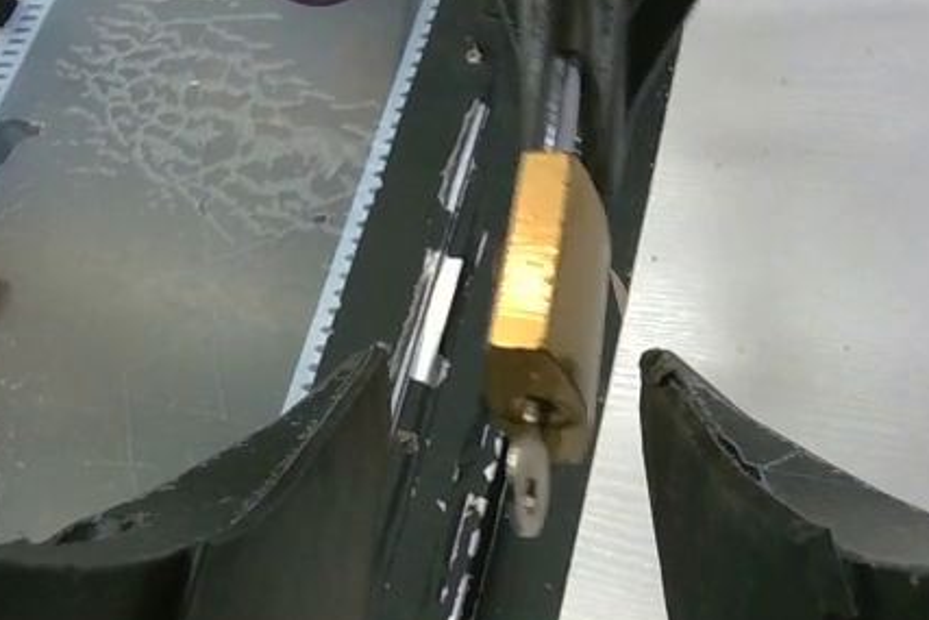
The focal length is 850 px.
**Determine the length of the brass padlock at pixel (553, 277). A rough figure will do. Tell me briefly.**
The actual length of the brass padlock at pixel (553, 277) is close to 5 cm.

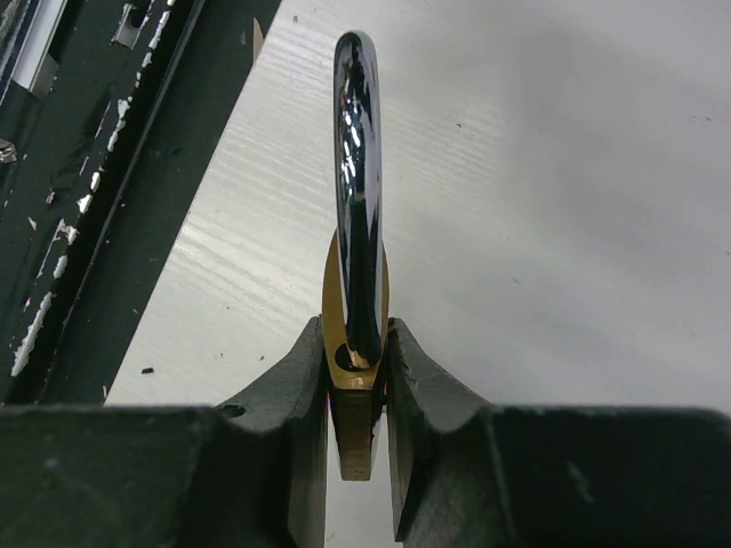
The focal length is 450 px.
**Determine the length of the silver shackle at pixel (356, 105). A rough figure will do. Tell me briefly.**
The actual length of the silver shackle at pixel (356, 105) is close to 7 cm.

